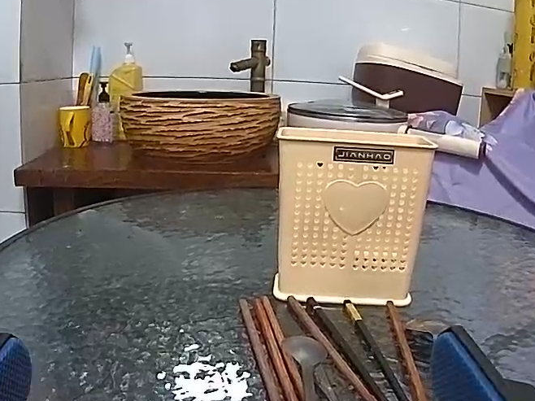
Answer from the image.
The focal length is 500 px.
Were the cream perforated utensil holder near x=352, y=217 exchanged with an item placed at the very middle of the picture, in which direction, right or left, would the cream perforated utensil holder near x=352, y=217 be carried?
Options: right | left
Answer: left
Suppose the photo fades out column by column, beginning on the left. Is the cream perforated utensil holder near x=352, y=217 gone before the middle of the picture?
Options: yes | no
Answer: no
